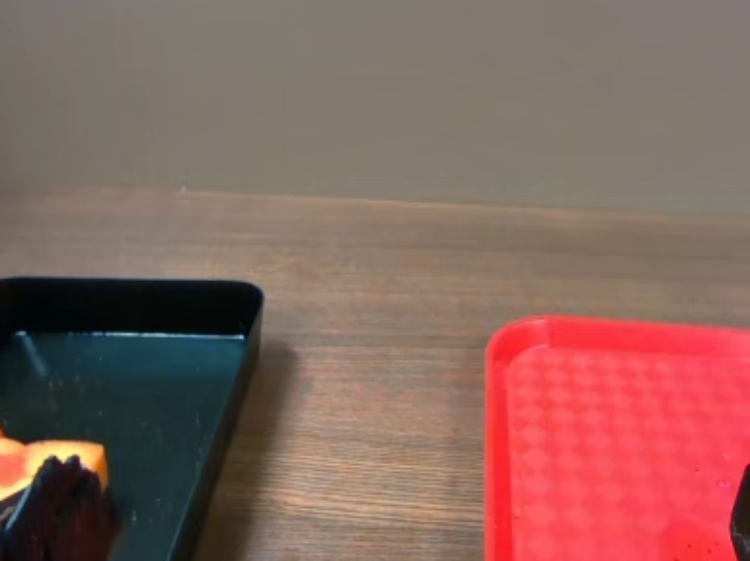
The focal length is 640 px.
Question: Measure how far the red tray seen at [731, 392] is from the gripper's fingertips. I need it in millimetres. Use a full sentence.
Answer: The gap from the gripper tips to the red tray seen at [731, 392] is around 341mm.

